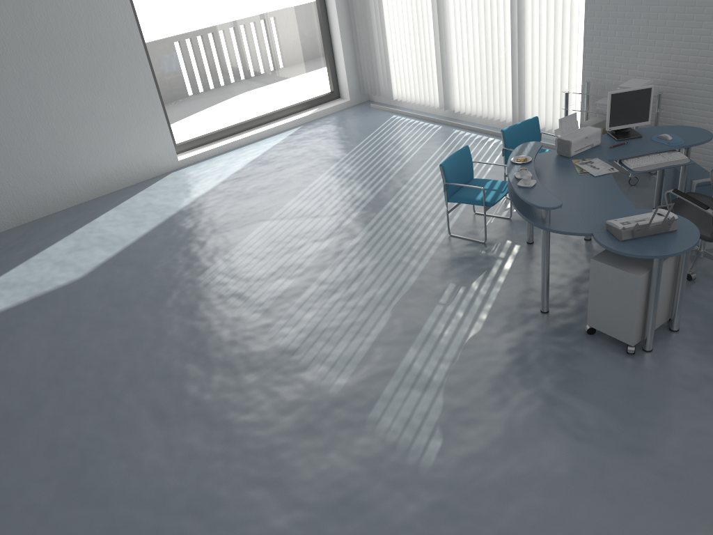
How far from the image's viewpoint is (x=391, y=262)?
18.2 feet

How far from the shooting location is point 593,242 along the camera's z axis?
534 cm

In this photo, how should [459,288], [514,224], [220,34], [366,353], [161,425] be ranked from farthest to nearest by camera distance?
1. [220,34]
2. [514,224]
3. [459,288]
4. [366,353]
5. [161,425]

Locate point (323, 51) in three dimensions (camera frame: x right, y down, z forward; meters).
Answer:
(-0.52, -3.41, 9.73)

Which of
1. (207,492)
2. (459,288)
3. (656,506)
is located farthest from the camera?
(459,288)

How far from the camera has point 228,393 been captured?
4308mm

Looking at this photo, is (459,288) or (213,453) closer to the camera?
(213,453)

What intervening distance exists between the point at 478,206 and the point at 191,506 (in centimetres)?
401

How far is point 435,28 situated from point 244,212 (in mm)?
3599

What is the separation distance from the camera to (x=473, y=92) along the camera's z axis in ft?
26.5

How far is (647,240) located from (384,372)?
74.4 inches

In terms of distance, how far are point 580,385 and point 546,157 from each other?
82.6 inches

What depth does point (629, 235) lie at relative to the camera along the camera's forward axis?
12.5 feet

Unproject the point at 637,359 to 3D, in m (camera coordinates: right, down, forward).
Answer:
(1.83, 0.60, 4.01)

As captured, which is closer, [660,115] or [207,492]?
[207,492]

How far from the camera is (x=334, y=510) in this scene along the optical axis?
3.35 m

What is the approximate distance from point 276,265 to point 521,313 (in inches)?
92.0

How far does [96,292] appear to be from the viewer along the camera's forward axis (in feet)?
19.2

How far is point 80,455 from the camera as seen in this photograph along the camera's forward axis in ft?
13.1

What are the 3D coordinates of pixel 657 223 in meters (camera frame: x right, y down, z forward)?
(1.86, -0.27, 3.82)

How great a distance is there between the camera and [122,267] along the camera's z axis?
623 centimetres

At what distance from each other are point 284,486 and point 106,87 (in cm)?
605

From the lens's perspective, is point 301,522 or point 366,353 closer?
point 301,522
